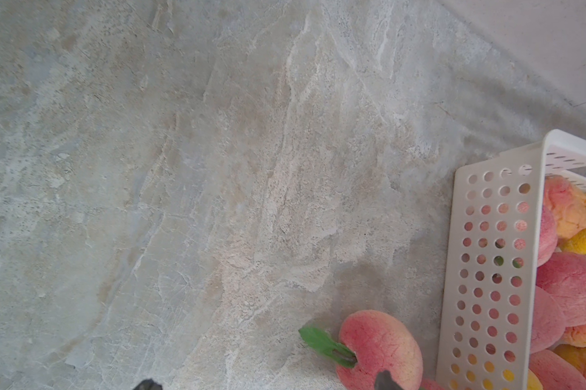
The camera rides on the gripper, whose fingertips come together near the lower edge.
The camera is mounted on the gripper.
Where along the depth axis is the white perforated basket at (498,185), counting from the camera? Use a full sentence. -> The z-distance from the camera to the white perforated basket at (498,185) is 0.258 m.
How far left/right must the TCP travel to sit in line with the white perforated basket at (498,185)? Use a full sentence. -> The side-to-side move that centers the gripper on the white perforated basket at (498,185) is 0.205 m right.
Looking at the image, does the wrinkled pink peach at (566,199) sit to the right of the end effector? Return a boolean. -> true
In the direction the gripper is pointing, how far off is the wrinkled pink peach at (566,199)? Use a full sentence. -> The remaining forward travel before the fingers are even with the wrinkled pink peach at (566,199) is 0.204 m.
